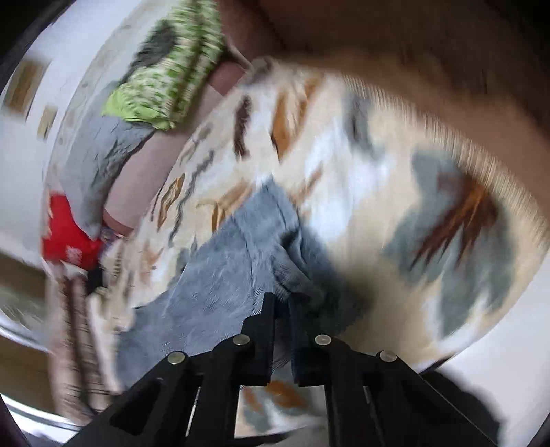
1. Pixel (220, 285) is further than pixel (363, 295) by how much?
7.8 cm
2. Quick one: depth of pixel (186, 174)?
41.8 cm
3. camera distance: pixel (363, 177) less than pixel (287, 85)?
yes
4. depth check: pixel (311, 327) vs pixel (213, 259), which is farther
pixel (213, 259)
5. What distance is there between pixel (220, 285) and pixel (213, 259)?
3.2 cm
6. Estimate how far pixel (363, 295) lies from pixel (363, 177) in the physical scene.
8.9 cm
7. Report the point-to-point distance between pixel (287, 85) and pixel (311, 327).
34.5 cm
